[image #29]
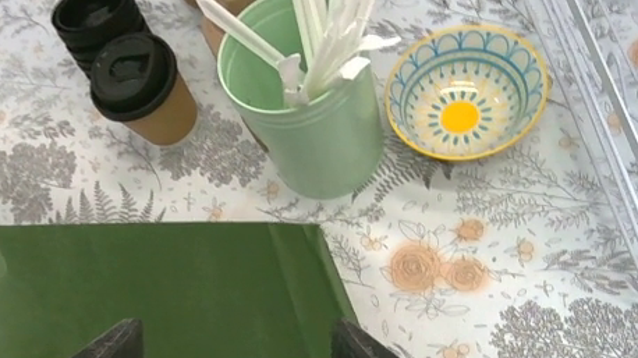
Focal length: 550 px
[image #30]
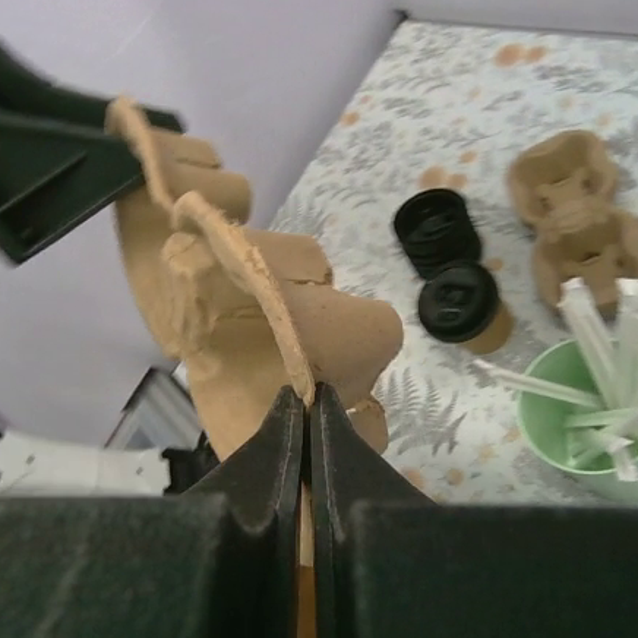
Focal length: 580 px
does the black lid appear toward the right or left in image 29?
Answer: left
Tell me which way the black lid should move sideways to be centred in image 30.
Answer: left
